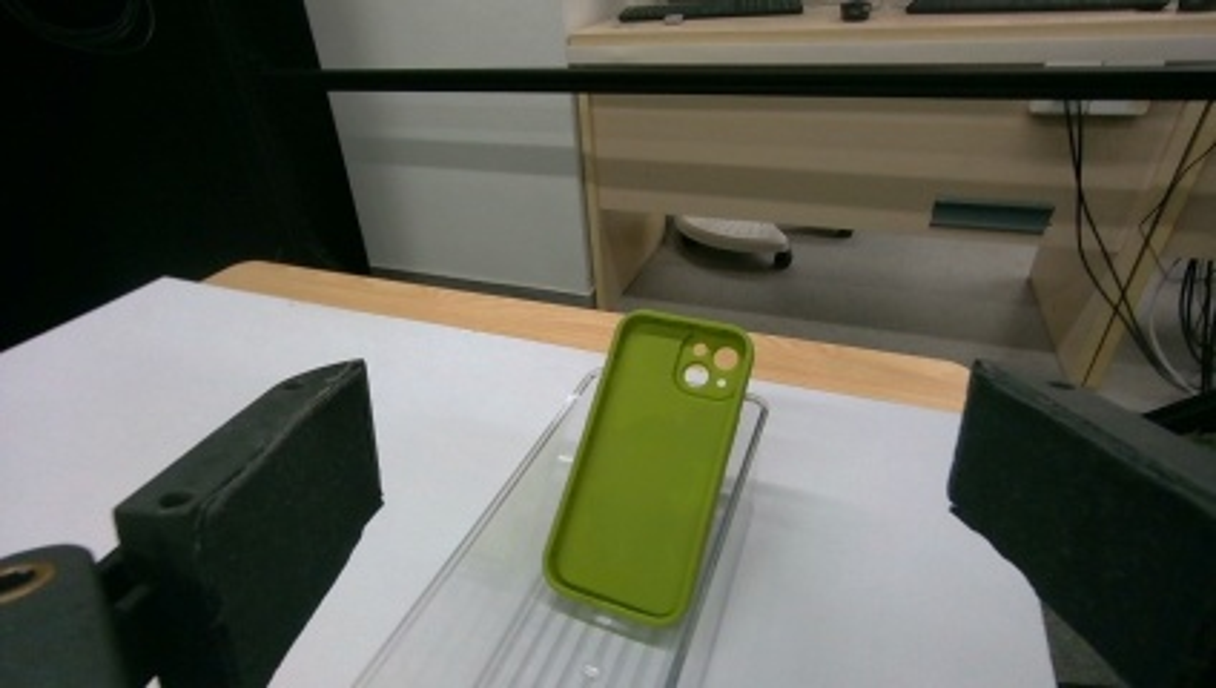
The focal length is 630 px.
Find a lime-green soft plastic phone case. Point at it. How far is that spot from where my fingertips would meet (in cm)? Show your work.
Where the fingertips would meet: pixel (655, 379), depth ≈ 11.2 cm
Lime-green soft plastic phone case: pixel (635, 511), depth ≈ 31.0 cm
Ahead = object depth − fingertip depth = 31.0 − 11.2 = 19.8 cm
Right of the fingertips ≈ 0.6 cm
Down from the fingertips ≈ 7.8 cm
Total distance = √(ahead² + right² + down²) = √(19.8² + 0.6² + 7.8²) = 21.3 cm
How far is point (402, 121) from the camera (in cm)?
168.4
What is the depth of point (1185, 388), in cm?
129.7
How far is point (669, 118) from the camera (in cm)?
143.0
